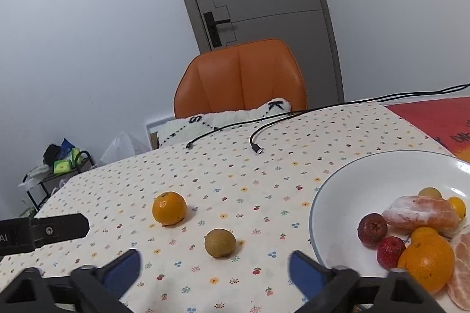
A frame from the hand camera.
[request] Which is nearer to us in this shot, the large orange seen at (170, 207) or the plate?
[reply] The plate.
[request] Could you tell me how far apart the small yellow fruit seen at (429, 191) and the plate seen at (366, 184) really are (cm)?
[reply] ~6.6 centimetres.
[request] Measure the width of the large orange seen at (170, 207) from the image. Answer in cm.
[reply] ~4.0 centimetres.
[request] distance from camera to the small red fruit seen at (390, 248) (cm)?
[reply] ~15.7 centimetres.
